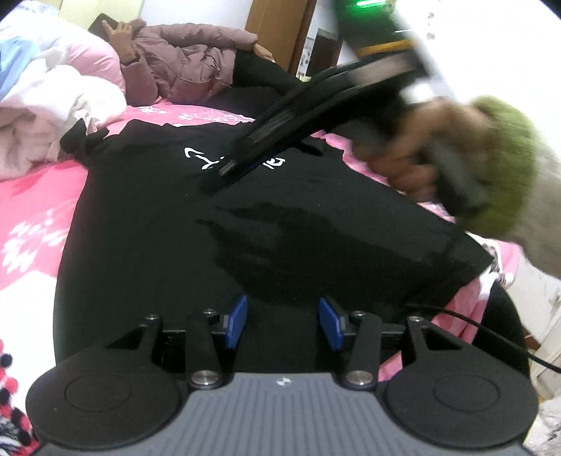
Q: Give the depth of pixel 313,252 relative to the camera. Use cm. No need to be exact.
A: That's 23 cm.
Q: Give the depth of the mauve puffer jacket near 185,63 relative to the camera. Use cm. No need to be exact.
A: That's 76 cm.
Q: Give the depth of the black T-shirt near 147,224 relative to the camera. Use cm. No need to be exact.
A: That's 20 cm.
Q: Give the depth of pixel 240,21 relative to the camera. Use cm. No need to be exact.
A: That's 177 cm.
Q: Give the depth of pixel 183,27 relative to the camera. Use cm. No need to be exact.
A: That's 71 cm.
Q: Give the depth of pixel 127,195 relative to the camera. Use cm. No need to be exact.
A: That's 23 cm.
